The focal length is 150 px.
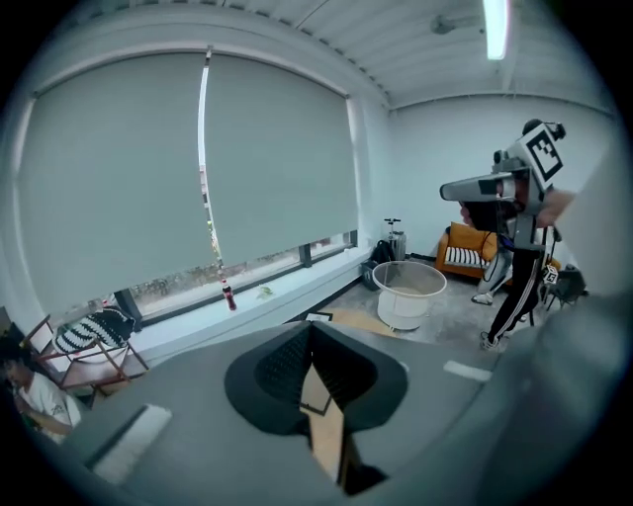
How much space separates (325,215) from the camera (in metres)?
1.626

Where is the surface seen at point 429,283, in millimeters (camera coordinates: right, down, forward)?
(1047, 294, 1146)

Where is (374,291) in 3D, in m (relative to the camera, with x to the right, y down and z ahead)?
(0.738, 0.498, 1.737)

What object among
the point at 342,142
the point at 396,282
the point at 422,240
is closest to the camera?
the point at 396,282

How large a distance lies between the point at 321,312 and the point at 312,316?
0.063 meters

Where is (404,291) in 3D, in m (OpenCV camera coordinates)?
(0.898, 0.404, 1.341)

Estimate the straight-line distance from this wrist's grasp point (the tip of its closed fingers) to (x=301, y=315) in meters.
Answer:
1.384

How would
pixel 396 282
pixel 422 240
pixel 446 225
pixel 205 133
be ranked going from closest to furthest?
pixel 205 133
pixel 396 282
pixel 446 225
pixel 422 240

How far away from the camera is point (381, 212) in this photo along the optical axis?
2122mm

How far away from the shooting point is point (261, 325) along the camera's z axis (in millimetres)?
1103

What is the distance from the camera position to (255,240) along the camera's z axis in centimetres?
117.4

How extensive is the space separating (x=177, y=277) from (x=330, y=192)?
5.566 feet

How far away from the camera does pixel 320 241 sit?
197.5cm

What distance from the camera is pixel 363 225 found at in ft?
6.761

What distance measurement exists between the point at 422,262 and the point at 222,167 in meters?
3.068

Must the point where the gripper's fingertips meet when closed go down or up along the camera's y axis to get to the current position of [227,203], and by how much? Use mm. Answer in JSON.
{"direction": "up", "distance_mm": 407}

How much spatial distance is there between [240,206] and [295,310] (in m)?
1.010

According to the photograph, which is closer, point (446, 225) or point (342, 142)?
point (342, 142)

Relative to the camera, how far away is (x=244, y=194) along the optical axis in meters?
1.048

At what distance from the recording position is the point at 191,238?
0.861 m

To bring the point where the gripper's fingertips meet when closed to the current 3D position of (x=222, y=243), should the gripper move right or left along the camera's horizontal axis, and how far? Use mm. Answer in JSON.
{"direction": "left", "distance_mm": 696}

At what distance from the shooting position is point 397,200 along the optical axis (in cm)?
247.0

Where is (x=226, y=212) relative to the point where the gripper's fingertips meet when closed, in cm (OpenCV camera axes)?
(-65.4, -33.4, 88.3)

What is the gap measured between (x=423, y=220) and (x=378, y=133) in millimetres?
1635

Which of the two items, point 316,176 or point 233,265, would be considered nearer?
point 233,265

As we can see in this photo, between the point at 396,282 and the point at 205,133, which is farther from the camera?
the point at 396,282

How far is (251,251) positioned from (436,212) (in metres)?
2.813
